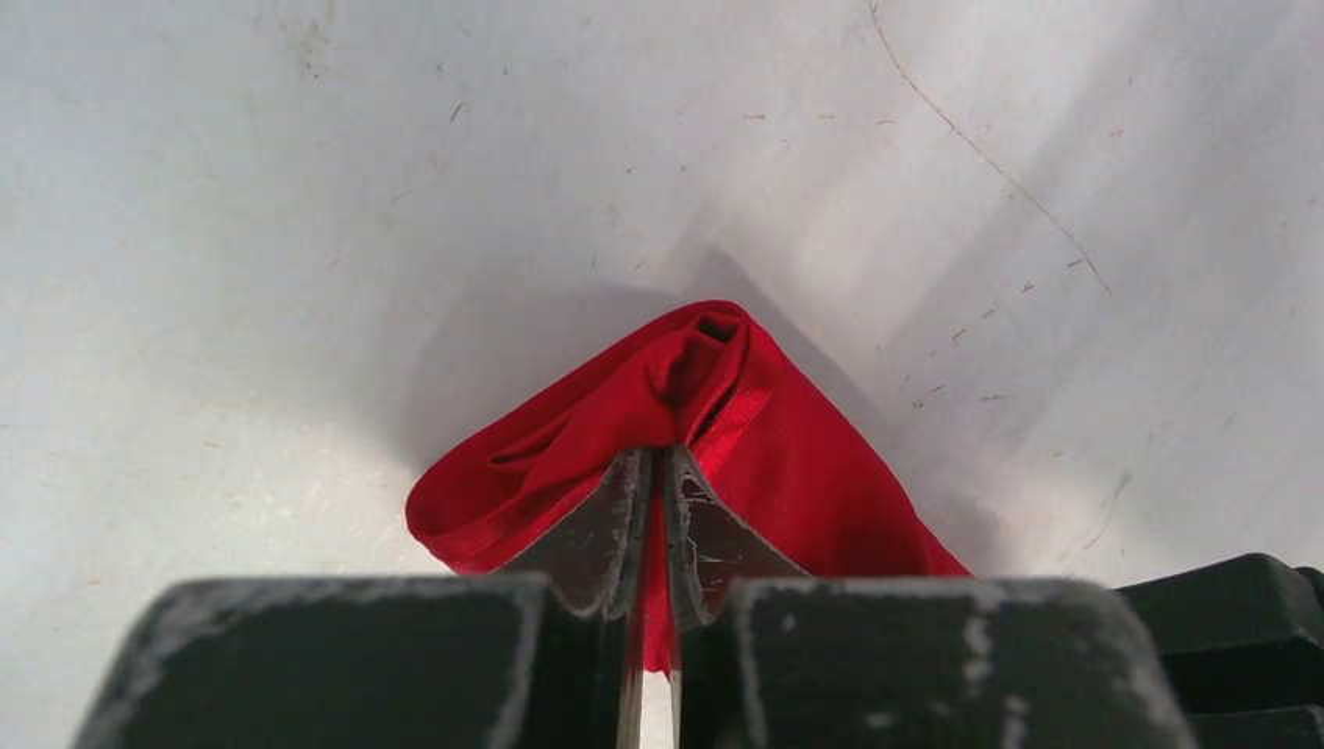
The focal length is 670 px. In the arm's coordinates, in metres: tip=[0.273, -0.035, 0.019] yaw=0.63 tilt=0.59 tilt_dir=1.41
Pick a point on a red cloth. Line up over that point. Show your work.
Red cloth: pixel (697, 383)
Going straight down, the gripper lands at: (636, 431)
Gap right in the picture ≈ 0.010 m
Gap up in the picture ≈ 0.015 m
Picture right, in the arm's axes = (cos(yaw), sin(yaw)) = (cos(0.63), sin(0.63)) = (0.808, 0.589)
Picture up, in the arm's axes = (-sin(yaw), cos(yaw)) = (-0.589, 0.808)
Move = gap right × picture right + gap up × picture up = 0.010 × (0.808, 0.589) + 0.015 × (-0.589, 0.808) = (-0.001, 0.018) m
Target = tip + move = (0.273, -0.035) + (-0.001, 0.018) = (0.272, -0.017) m
Distance to move = √((-0.001)² + 0.018²) = 0.018 m
Lined up before moving (within 0.02 m)? 0.018 < 0.02, so yes
